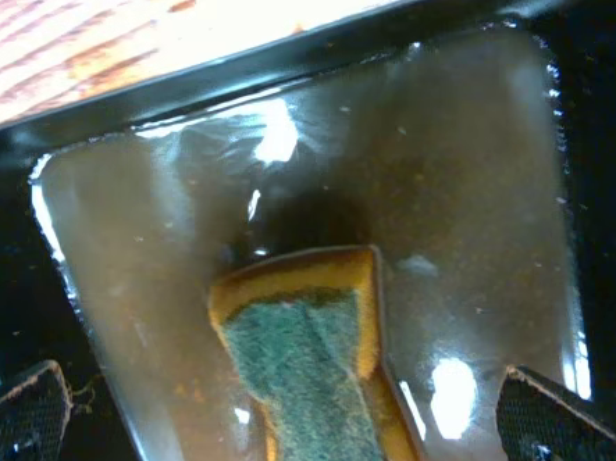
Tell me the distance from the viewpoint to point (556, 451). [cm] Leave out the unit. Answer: 8.0
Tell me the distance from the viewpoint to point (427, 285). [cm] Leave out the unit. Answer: 15.3
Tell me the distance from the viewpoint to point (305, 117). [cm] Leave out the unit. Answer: 14.0
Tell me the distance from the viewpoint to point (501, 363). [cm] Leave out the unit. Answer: 15.9
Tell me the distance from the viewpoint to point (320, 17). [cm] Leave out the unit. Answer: 13.7
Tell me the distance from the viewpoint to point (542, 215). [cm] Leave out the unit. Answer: 14.4
